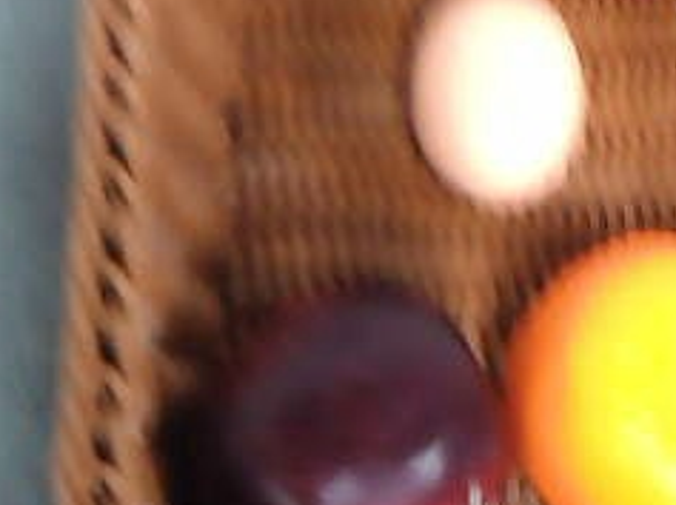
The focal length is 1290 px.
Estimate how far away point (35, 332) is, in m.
0.308
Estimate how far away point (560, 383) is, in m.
0.277
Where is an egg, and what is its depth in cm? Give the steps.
Location: (500, 78)
Edges: (412, 91), (586, 91)
Span in pixels = 586 - 412 = 174 px
Physical span ~ 4.3 cm
Depth = focal length * physical span / span in pixels = 1290 * 4.3 / 174 = 31.9 cm
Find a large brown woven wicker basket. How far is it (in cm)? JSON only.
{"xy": [252, 172], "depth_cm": 32.3}
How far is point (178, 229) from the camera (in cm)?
28.2
